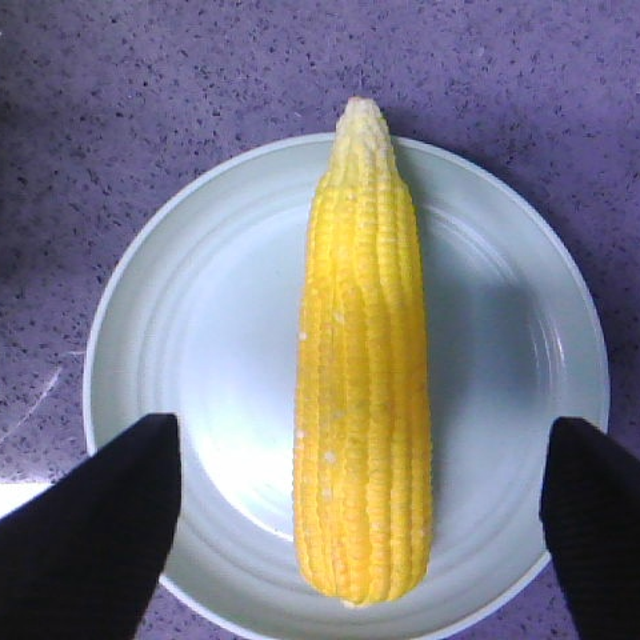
**How long is the bright cob at its longest point?**
approximately 0.18 meters

**Measure the width of the bright cob from the image.**
approximately 0.05 meters

**How far into the scene is the pale green plate, counting from the camera?**
approximately 0.27 meters

